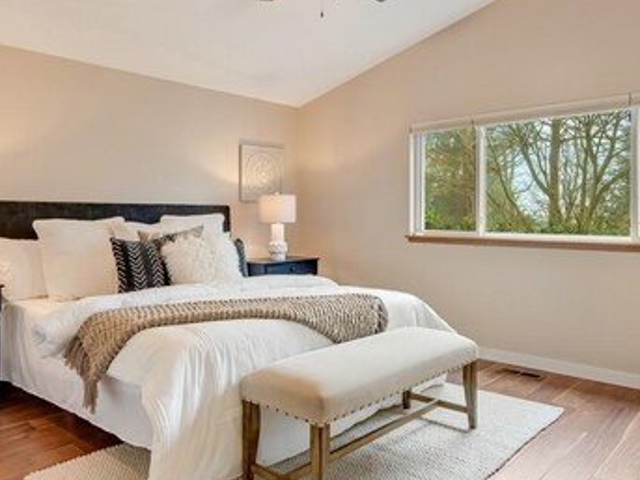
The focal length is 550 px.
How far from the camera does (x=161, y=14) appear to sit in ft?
12.0

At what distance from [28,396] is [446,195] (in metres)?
3.42

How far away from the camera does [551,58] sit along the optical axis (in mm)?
3905

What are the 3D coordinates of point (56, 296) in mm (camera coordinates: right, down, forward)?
(-1602, 337, 3389)

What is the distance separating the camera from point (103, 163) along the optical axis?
13.8ft

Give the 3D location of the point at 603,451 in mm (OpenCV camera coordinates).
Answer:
(1403, 1038, 2715)

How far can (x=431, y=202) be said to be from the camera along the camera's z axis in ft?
15.6

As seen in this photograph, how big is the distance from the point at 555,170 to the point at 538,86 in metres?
0.63

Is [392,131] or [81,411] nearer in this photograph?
[81,411]

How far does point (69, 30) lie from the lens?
12.0 feet

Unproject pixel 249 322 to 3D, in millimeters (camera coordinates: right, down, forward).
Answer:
(-327, 378, 2570)

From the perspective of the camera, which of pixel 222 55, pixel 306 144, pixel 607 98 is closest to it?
pixel 607 98

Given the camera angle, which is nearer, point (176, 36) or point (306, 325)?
point (306, 325)

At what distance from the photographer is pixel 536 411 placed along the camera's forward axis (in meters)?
3.20

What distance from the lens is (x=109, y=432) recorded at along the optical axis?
2.70 metres

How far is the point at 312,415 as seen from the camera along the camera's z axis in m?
2.06

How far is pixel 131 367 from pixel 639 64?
11.6 ft

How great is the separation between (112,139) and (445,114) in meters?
2.66

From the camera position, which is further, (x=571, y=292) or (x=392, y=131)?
(x=392, y=131)

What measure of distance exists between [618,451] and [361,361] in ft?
4.71

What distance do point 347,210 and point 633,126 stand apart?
8.19 feet

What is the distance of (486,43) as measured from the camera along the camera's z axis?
423 centimetres

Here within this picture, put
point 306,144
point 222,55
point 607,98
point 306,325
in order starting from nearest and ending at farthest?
point 306,325, point 607,98, point 222,55, point 306,144
